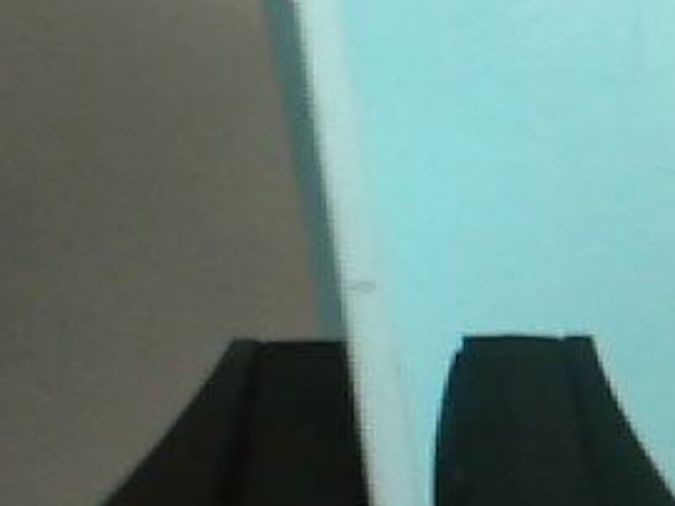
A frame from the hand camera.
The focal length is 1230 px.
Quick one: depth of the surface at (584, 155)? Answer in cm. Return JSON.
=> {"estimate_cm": 20.3}
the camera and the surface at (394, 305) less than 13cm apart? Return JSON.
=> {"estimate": false}
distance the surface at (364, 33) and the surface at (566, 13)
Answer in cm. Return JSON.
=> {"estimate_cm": 3.5}
